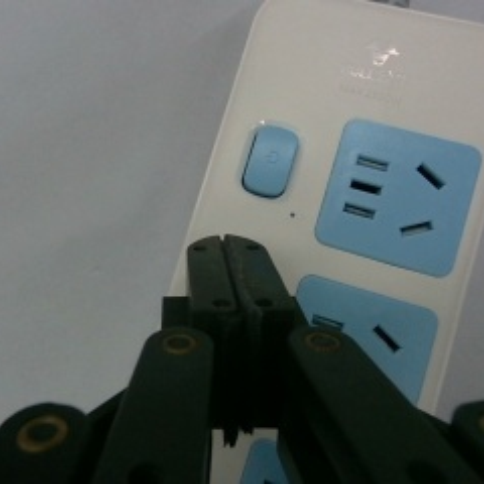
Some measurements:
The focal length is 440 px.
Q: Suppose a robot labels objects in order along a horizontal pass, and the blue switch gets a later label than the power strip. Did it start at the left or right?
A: right
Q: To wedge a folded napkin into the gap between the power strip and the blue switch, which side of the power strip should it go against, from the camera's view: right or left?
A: left
